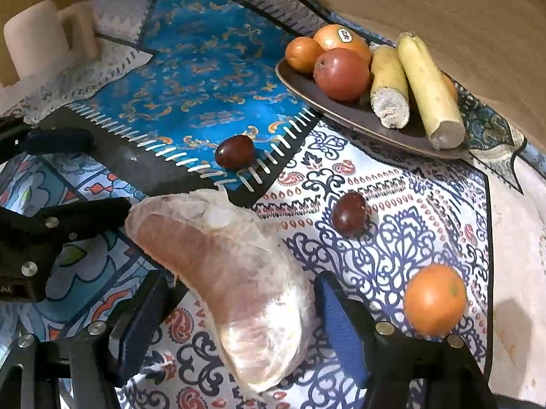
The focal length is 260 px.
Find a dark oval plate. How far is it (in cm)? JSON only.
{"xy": [412, 137], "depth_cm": 17.4}
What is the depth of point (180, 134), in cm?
18.8
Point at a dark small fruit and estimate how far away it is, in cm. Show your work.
Location: (233, 154)
Opposite edges: (215, 159), (254, 146)
Apparent size = √((254 - 215)² + (159 - 146)²) = 41 px
Actual size ≈ 2.6 cm
Depth = focal length · actual size / apparent size = 260 · 2.6 / 41 = 16.5 cm
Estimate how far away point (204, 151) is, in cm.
17.7
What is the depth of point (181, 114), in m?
0.20
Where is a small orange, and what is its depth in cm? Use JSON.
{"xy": [301, 53], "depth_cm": 19.9}
